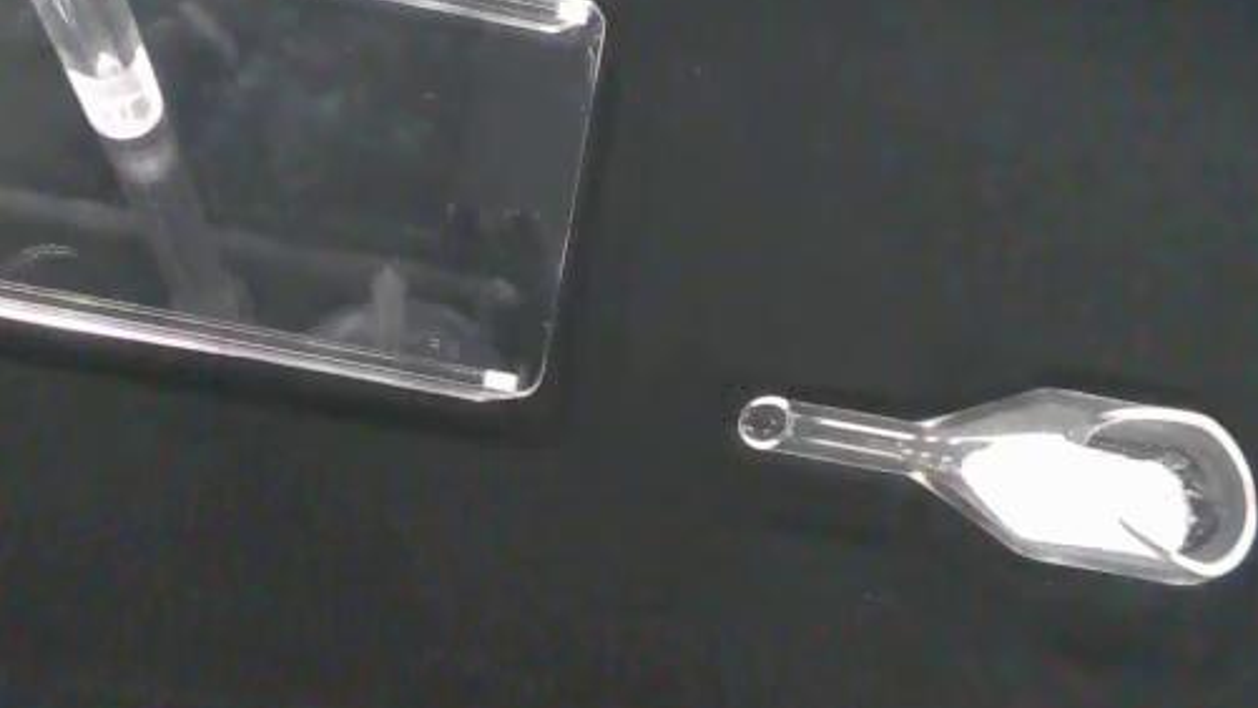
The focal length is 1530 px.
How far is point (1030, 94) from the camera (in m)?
0.36
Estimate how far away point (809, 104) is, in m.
0.36
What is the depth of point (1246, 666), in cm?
32.3
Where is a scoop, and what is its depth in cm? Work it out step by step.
Pixel: (1063, 480)
Edges: (739, 419), (1256, 512)
Span in the image = sqrt((1256 - 739)^2 + (512 - 419)^2) = 525 px
True span: about 10.7 cm
Depth = focal length * true span / span in the image = 1530 * 10.7 / 525 = 31.2 cm
